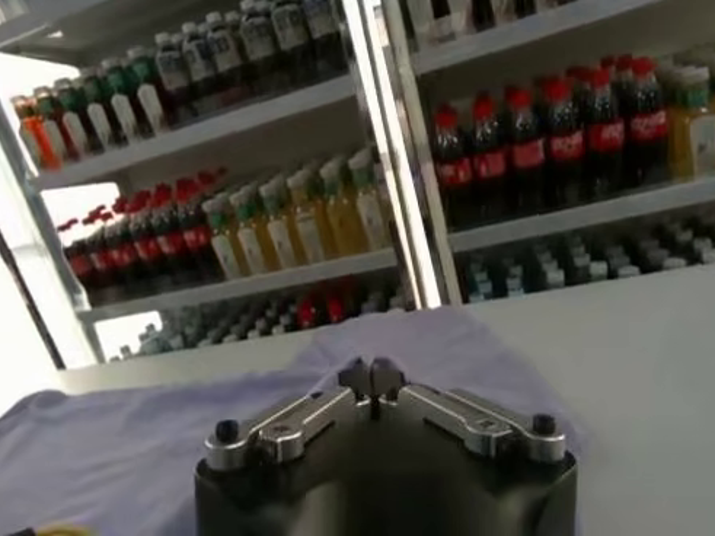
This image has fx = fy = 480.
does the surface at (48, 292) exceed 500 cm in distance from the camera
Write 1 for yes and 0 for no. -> 0
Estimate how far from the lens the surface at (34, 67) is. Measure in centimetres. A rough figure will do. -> 172
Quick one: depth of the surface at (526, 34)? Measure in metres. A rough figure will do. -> 0.87
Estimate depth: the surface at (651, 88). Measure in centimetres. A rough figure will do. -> 85
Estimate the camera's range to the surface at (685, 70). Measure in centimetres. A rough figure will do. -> 86
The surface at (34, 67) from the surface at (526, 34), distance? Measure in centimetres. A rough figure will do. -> 171
